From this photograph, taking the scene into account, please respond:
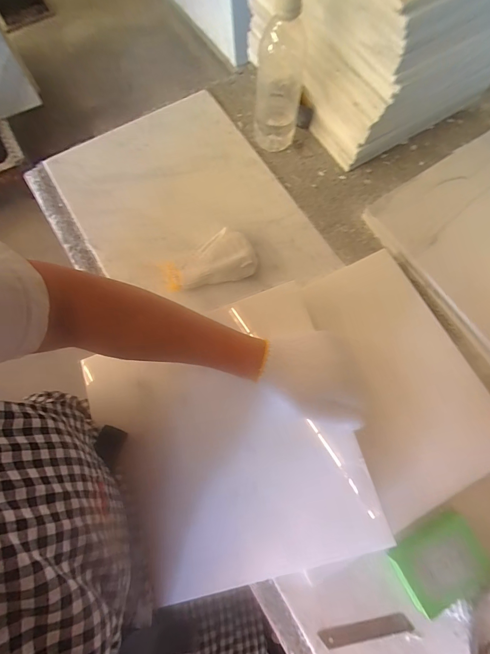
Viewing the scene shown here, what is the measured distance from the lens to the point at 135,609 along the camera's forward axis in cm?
33.9

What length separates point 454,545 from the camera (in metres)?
0.356

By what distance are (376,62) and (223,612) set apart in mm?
715

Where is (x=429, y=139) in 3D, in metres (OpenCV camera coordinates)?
(0.307, -0.312, 0.545)

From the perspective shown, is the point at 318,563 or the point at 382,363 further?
the point at 382,363

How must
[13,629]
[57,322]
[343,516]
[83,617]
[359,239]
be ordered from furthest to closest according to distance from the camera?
[359,239], [343,516], [57,322], [83,617], [13,629]

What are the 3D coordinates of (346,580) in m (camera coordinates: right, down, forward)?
(0.112, 0.279, 0.362)

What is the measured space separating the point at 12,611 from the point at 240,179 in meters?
0.522

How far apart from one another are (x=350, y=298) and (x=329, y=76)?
1.053 ft

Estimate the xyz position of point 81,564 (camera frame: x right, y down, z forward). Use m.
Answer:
(-0.110, 0.160, 0.223)

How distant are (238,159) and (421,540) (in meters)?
0.571

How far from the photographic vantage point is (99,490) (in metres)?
0.268

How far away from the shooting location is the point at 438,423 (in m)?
0.410

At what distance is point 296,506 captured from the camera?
362 millimetres

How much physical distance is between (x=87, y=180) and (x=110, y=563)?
0.514 m

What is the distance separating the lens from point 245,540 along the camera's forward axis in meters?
0.366

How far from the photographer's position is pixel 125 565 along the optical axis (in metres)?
0.294

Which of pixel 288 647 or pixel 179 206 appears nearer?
pixel 288 647

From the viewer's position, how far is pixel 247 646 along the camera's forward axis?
422 mm

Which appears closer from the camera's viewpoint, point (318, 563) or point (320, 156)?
point (318, 563)

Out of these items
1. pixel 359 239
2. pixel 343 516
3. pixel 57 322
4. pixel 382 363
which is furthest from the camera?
pixel 359 239

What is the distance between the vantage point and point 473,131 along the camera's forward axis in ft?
1.858

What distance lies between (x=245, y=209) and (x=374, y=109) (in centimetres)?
21.1
